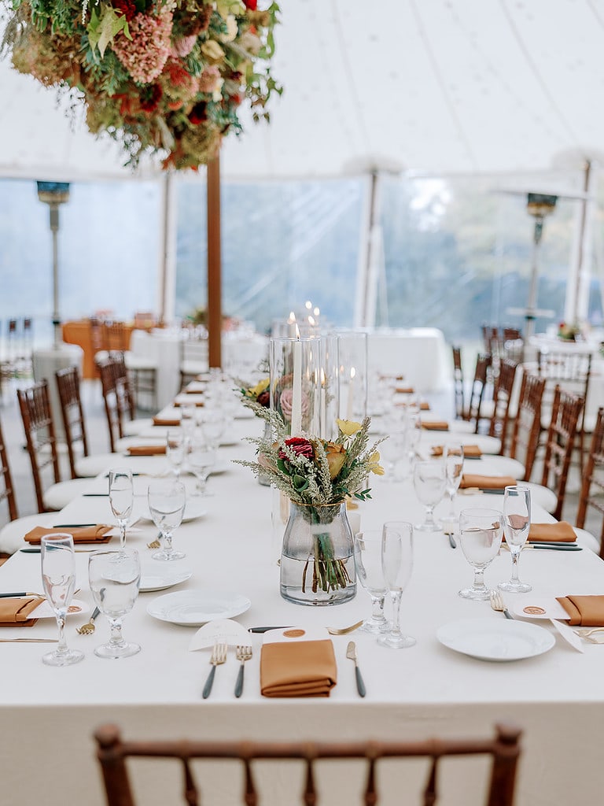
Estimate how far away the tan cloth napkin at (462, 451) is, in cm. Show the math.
Edges: (432, 450), (482, 452)
Real span ≈ 19.0 cm
Span in pixels = √((482 − 432)² + (452 − 450)²) = 50 px
Focal length ≈ 870 px
Distance from the camera = focal length × real span / span in pixels = 870 × 19.0 / 50 = 330.6 cm
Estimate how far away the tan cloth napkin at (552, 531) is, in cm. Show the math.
Edges: (528, 535), (577, 535)
Real span ≈ 12.5 cm
Span in pixels = 577 − 528 = 49 px
Distance from the camera = focal length × real span / span in pixels = 870 × 12.5 / 49 = 221.9 cm
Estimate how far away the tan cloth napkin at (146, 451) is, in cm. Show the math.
Edges: (126, 451), (166, 450)
Real span ≈ 14.8 cm
Span in pixels = √((166 − 126)² + (451 − 450)²) = 40 px
Distance from the camera = focal length × real span / span in pixels = 870 × 14.8 / 40 = 321.9 cm
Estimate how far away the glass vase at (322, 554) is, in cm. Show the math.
Edges: (318, 506), (318, 606)
Real span ≈ 20.3 cm
Span in pixels = 606 − 506 = 100 px
Distance from the camera = focal length × real span / span in pixels = 870 × 20.3 / 100 = 176.6 cm
